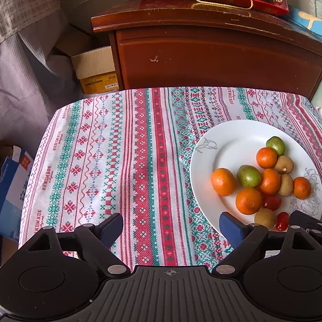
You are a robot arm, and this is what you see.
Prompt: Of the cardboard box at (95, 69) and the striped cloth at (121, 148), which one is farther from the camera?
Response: cardboard box

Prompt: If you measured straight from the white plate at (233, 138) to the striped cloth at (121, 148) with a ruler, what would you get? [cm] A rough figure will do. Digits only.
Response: 17

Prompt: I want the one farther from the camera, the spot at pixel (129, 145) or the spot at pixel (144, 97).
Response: spot at pixel (144, 97)

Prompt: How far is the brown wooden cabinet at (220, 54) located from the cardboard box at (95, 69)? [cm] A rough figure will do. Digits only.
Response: 31

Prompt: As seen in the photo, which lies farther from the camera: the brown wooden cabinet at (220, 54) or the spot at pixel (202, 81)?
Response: spot at pixel (202, 81)

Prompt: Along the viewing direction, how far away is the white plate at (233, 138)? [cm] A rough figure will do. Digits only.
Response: 26

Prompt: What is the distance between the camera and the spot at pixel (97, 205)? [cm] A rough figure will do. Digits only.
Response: 21

